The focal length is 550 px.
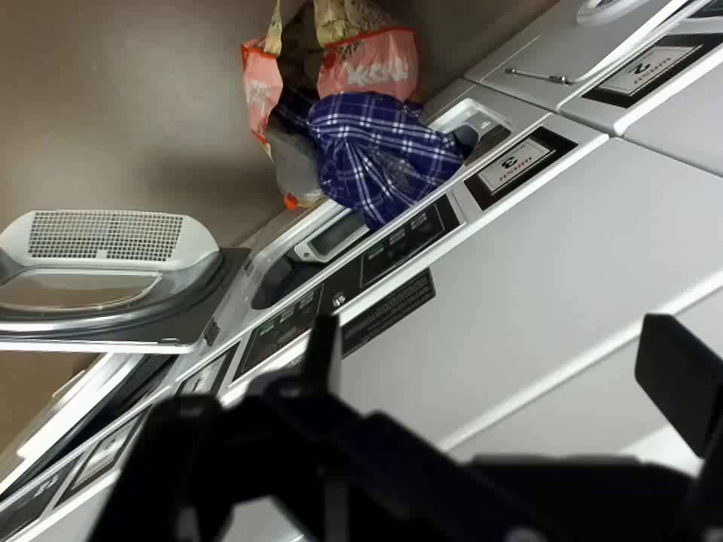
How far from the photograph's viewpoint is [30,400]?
1915mm

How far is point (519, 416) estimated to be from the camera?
0.301m

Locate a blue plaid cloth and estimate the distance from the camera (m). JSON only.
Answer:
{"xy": [380, 150], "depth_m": 1.201}

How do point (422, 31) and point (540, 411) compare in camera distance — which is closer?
point (540, 411)

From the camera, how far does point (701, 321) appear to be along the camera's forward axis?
27.1 cm

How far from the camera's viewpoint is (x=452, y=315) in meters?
0.445

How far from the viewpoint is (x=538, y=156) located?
0.611 metres

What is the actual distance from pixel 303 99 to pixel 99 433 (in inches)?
32.62

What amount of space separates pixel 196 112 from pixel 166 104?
8.7 cm

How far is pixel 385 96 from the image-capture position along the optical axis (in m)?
1.262

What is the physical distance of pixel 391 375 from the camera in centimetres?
43.2

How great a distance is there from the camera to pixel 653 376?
147 mm

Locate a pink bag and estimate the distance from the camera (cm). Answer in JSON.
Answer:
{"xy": [368, 64], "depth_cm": 128.3}

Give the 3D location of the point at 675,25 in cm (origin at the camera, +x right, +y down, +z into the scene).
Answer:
(38.1, -29.8, 65.6)

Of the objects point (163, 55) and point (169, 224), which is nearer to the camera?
point (169, 224)

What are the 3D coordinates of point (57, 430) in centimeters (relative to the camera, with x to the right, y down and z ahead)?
(-51.7, 27.3, 96.2)

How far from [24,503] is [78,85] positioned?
1.166 m

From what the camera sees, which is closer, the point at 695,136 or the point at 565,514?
the point at 565,514
